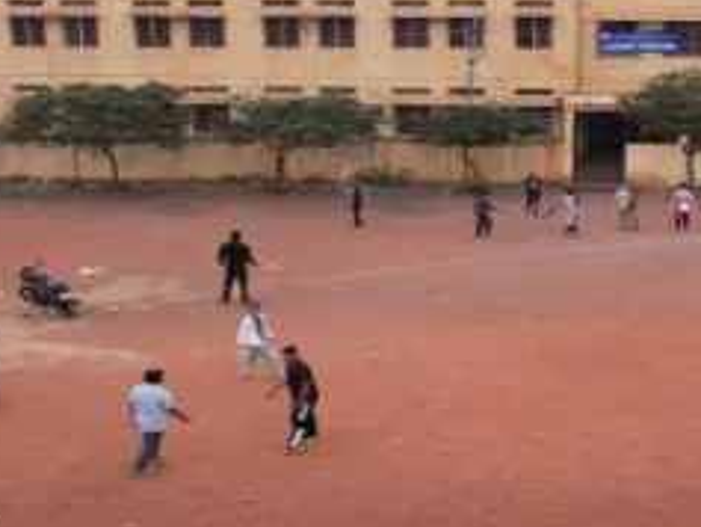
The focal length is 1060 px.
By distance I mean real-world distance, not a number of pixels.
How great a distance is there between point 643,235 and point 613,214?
9.27 feet

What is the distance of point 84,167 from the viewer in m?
34.4

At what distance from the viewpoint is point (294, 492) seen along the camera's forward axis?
10736 mm

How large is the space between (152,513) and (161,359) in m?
5.40

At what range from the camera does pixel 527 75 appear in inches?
1264

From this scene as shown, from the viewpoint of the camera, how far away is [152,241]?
25.5m

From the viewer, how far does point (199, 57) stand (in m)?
34.0

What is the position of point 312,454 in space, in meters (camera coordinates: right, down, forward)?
(-0.35, 2.01, 11.71)

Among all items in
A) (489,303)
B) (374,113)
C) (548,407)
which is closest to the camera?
(548,407)

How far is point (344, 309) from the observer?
18.6 metres

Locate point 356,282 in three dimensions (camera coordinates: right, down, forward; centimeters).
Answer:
(18, 35, 2062)

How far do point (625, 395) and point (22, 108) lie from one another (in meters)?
23.7

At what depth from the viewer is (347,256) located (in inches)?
914

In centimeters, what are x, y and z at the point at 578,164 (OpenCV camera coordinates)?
(755, -327, 3432)

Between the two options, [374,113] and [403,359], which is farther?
[374,113]

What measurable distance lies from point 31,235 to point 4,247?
1.47 m

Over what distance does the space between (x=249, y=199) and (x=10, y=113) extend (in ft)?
25.3

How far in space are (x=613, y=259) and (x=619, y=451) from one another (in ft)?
36.3

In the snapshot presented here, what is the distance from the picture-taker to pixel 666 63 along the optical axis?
1230 inches

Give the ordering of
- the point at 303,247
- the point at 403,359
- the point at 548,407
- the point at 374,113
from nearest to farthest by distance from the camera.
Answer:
the point at 548,407 < the point at 403,359 < the point at 303,247 < the point at 374,113

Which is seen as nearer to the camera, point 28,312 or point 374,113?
point 28,312

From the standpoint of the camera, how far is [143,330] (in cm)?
1766

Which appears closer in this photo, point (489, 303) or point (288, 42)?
point (489, 303)
